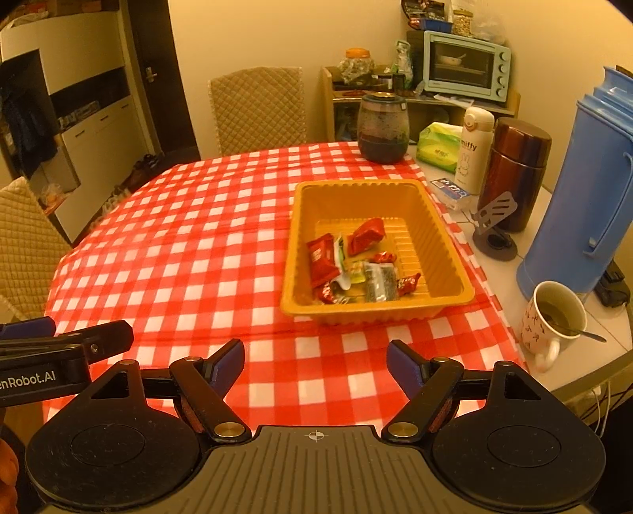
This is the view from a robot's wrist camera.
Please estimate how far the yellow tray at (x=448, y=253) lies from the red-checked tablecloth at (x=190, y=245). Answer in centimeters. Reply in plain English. Going straight from the yellow tray at (x=448, y=253) to the red-checked tablecloth at (x=190, y=245) covers 41.8 cm.
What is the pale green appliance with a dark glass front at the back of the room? It appears to be a toaster oven.
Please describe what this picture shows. The picture shows a room in which a yellow tray of small wrapped packets rests on a table with a red-and-white checked cloth, with a robotic gripper in the foreground and flasks, a mug and a toaster oven nearby.
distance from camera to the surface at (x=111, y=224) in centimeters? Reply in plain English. The surface at (x=111, y=224) sits 59.1 cm from the camera.
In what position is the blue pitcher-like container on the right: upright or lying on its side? Upright
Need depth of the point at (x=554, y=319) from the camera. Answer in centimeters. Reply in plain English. The distance from the camera to the point at (x=554, y=319) is 28.7 cm.
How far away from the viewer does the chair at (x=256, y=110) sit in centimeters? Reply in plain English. From the lens, the chair at (x=256, y=110) is about 117.7 cm away.
